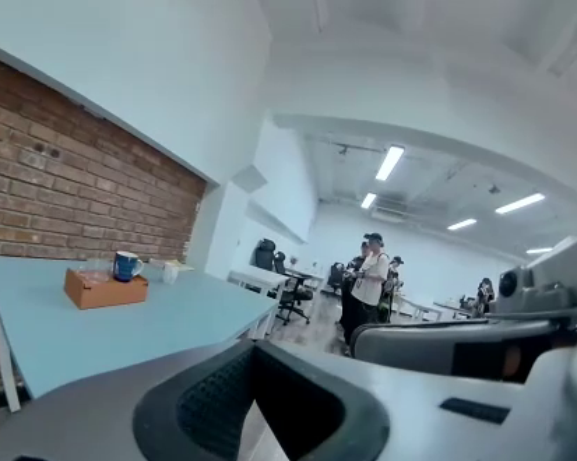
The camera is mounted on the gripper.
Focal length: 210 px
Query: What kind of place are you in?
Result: I am in a bright, open office-like room.
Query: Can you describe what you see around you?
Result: I see a bright room with white walls and ceiling lights, and a light blue table on the left holding a brown box and some cups. Farther back, a few people are standing near desks and black office chairs. Grey and black equipment fills the lower part of my view.
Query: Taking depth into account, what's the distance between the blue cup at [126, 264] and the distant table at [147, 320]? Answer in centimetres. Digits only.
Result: 18.8
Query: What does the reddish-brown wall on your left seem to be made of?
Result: Brick
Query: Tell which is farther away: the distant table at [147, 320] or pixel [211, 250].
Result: pixel [211, 250]
